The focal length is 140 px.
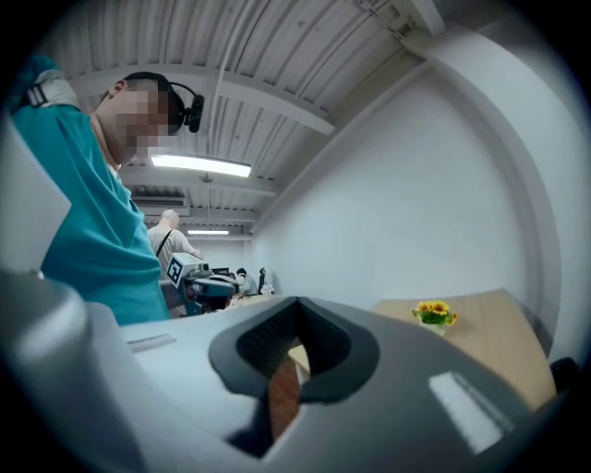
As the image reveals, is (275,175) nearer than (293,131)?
No

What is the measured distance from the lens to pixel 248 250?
453.9 centimetres

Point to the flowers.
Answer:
(434, 312)

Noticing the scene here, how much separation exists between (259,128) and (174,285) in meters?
1.986

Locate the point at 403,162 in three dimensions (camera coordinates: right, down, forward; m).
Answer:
(0.877, -0.592, 0.916)

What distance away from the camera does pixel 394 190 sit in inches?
39.52

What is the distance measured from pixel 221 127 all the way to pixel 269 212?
2.034m

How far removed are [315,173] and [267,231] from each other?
1.928 metres

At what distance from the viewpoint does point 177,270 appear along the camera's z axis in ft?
0.807

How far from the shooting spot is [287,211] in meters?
2.541

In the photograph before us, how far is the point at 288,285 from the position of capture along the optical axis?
2.504 metres

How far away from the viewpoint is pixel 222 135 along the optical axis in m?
1.499

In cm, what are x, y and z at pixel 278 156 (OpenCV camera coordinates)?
(-30.5, -126.1, 210.3)

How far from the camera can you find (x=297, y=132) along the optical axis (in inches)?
66.33

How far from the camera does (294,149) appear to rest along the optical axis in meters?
1.985

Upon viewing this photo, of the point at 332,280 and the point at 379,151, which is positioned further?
the point at 332,280

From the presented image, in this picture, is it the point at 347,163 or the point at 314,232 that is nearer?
the point at 347,163

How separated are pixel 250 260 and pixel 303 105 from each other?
4305 millimetres
